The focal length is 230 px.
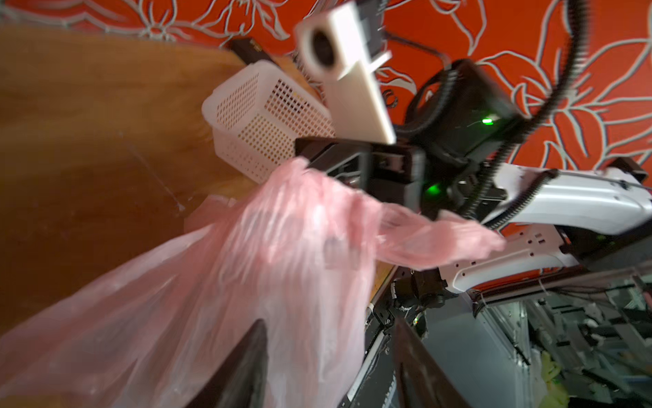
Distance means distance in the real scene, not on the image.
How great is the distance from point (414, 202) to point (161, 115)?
0.484m

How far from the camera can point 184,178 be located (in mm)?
405

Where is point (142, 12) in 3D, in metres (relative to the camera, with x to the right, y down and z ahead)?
(-0.375, -0.367, 0.469)

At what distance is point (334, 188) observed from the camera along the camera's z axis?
5.15 inches

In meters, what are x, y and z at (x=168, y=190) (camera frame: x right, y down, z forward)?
(-0.256, -0.022, 0.382)

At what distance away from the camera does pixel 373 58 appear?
139 millimetres

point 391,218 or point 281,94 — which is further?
point 281,94

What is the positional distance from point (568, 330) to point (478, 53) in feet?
4.027

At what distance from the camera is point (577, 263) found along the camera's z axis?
316 mm

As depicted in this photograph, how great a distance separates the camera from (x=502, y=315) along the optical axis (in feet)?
2.749

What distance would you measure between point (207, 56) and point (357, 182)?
2.038 ft

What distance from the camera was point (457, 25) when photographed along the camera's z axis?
22.62 inches

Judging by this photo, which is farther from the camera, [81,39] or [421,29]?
[421,29]

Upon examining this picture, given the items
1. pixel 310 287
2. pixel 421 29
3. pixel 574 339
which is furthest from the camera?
pixel 574 339

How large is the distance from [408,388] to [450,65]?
0.608 feet

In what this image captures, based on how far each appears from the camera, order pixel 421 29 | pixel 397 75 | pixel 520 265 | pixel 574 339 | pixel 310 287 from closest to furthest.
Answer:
pixel 310 287 < pixel 520 265 < pixel 421 29 < pixel 397 75 < pixel 574 339

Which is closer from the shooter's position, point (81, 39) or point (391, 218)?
point (391, 218)

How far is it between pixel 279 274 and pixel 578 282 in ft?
1.518

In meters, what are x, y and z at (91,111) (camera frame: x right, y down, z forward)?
(-0.370, -0.137, 0.368)

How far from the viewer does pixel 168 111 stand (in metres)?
0.444

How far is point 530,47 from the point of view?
0.501 m

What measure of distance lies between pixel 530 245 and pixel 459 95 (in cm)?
29.9

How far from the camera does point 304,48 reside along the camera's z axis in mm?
133
